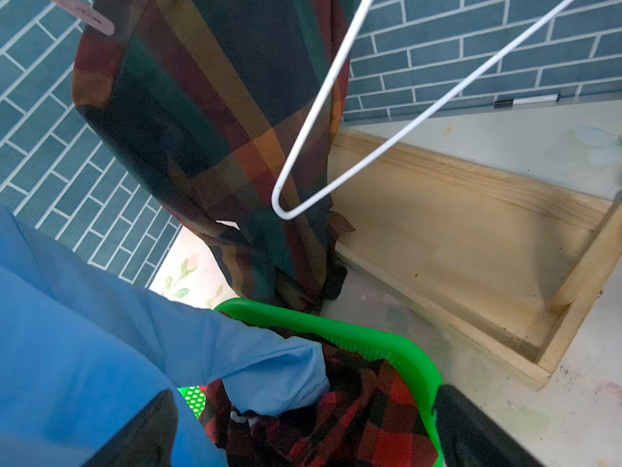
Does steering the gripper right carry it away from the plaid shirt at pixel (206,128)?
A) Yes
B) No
A)

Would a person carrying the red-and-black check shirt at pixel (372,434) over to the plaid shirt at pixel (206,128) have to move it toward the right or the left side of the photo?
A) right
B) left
B)

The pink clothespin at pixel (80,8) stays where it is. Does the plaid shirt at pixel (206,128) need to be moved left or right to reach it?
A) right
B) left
B)

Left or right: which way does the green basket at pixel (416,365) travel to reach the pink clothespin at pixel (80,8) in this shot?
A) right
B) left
B)

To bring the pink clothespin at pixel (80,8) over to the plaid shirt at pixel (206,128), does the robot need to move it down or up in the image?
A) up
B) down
B)

